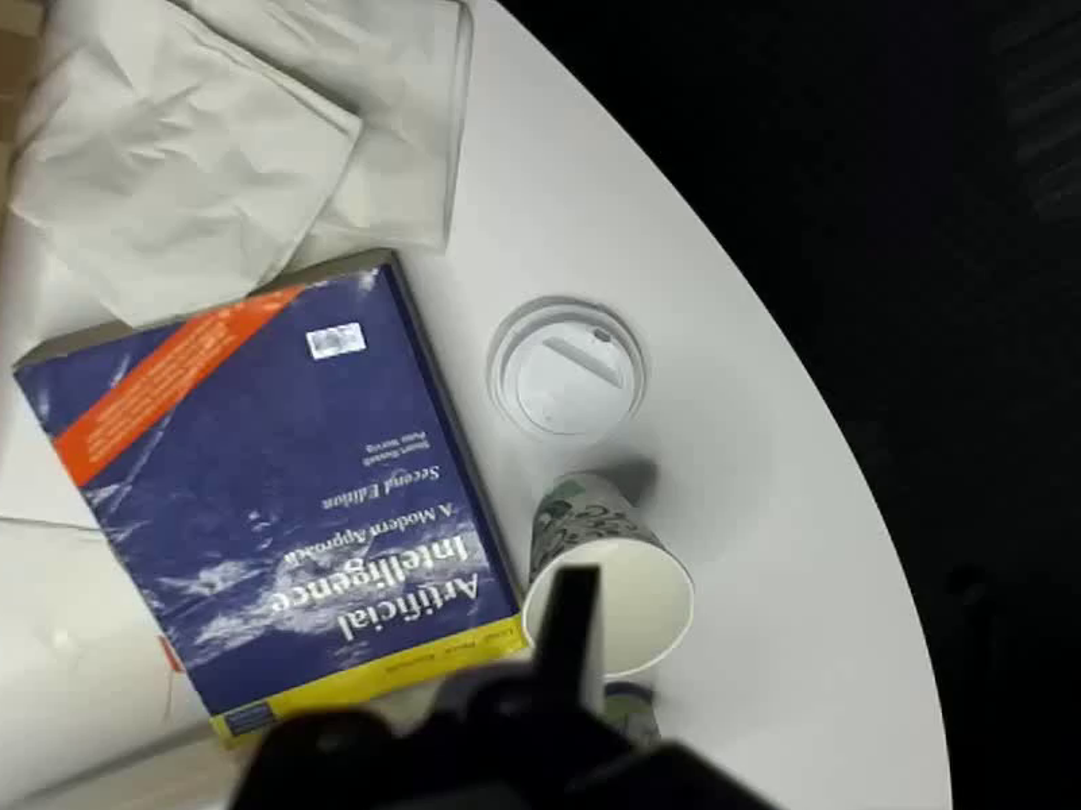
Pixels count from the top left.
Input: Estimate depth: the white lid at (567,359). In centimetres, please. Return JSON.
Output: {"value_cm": 55.8}
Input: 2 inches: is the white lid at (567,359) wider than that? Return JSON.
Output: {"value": true}
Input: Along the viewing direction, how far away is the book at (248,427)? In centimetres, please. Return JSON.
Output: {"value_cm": 51.0}
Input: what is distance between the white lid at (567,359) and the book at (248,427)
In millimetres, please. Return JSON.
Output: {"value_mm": 171}
